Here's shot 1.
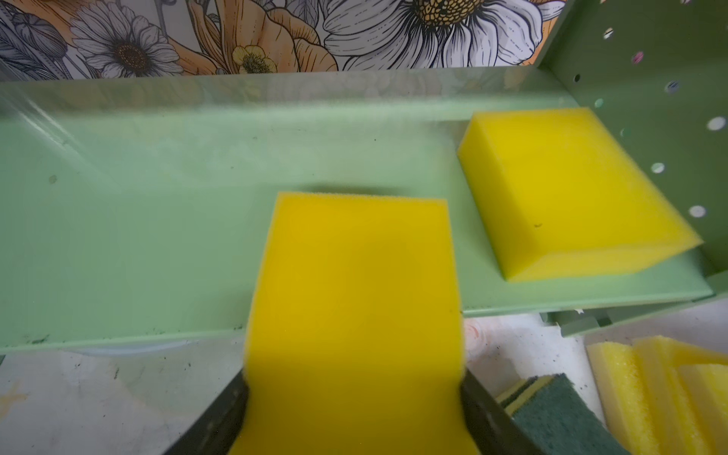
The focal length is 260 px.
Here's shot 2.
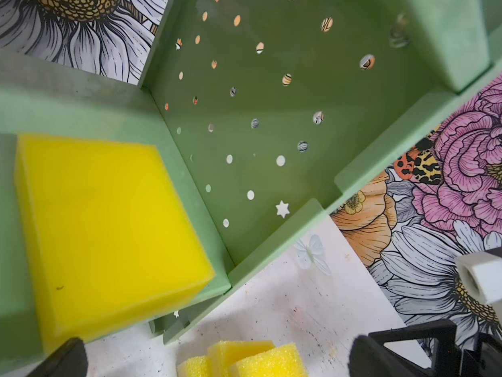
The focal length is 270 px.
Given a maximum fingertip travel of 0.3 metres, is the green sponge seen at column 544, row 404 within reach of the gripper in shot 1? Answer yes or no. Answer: yes
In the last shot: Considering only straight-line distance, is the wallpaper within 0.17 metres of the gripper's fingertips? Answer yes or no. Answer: no
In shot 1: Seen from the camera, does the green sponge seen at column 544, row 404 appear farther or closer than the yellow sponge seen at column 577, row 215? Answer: farther
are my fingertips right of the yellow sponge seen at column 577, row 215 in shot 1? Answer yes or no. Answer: no
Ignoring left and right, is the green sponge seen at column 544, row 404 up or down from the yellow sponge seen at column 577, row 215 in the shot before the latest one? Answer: down
